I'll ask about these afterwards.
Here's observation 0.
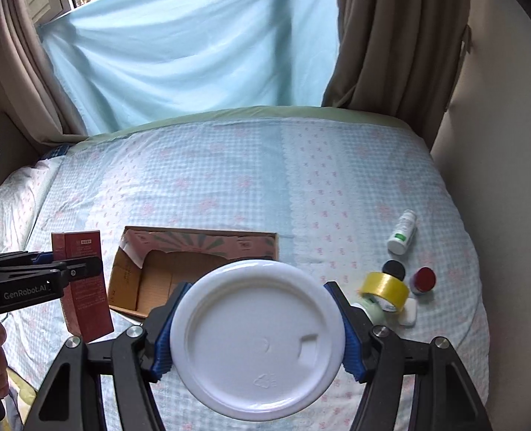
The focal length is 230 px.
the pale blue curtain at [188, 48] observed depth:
707 millimeters
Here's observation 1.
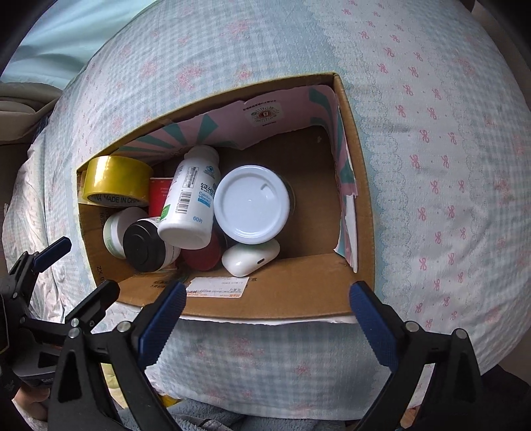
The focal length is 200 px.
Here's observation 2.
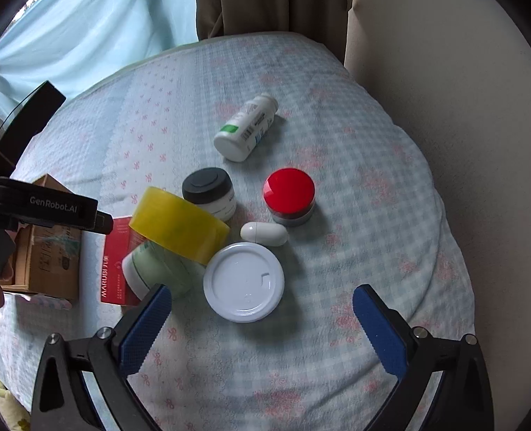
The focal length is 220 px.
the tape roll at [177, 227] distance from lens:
159 millimeters
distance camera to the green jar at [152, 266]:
171 millimeters
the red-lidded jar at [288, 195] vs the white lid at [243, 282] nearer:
the white lid
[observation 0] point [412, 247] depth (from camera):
458 millimeters
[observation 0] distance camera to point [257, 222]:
514 millimeters
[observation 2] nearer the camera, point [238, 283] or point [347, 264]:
point [238, 283]
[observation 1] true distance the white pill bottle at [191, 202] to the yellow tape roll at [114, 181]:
99 millimeters
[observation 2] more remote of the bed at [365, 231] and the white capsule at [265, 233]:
the bed
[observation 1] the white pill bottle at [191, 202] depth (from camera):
165 millimeters
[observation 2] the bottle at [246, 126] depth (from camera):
249 millimeters
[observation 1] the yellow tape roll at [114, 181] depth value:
168 millimeters
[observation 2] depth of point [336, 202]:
246 millimeters
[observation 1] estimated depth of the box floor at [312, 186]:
206 millimeters
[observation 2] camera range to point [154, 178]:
278 millimeters
